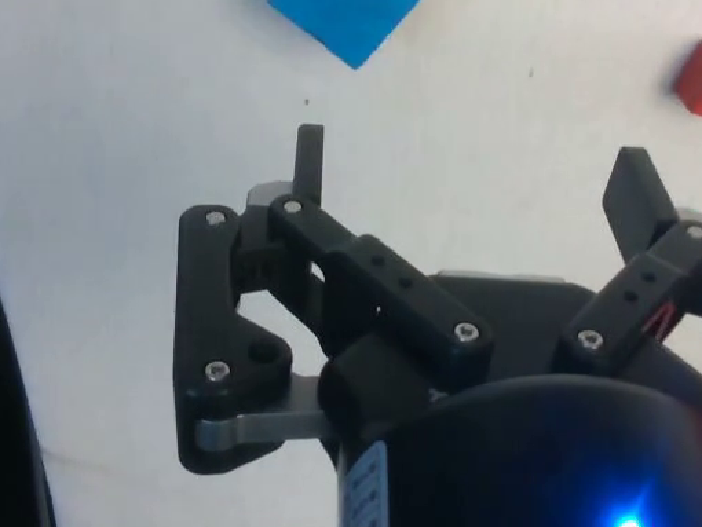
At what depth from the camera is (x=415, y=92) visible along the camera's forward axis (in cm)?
43.2

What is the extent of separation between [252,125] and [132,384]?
0.739ft

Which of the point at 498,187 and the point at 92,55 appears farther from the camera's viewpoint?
the point at 498,187

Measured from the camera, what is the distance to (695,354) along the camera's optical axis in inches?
22.52

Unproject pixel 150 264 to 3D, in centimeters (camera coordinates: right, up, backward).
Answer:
(-12.0, -0.1, -50.3)

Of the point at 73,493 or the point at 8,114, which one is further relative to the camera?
the point at 73,493

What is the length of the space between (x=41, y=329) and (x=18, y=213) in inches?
3.67

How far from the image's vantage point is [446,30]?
1.346ft

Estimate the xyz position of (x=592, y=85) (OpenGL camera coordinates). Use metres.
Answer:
(0.124, 0.091, -0.433)

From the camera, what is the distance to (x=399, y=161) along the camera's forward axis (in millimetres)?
459

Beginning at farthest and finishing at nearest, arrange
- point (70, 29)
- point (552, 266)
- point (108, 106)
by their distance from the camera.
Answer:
point (552, 266) → point (108, 106) → point (70, 29)

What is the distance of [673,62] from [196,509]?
1.582ft

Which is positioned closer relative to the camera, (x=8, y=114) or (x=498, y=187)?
(x=8, y=114)

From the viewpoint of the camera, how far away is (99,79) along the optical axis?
42.1 centimetres

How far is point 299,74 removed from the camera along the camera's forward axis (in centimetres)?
42.3

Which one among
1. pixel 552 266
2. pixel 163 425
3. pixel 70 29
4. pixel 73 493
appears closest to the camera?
pixel 70 29

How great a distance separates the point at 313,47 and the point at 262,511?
0.41m

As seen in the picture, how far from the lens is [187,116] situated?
437 millimetres

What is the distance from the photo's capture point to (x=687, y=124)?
45.1cm

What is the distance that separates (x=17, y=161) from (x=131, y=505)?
1.076 feet

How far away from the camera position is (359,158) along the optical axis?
18.01 inches

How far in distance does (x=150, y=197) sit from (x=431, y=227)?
162 millimetres

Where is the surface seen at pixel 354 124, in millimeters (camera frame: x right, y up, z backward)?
(2, 74, -443)
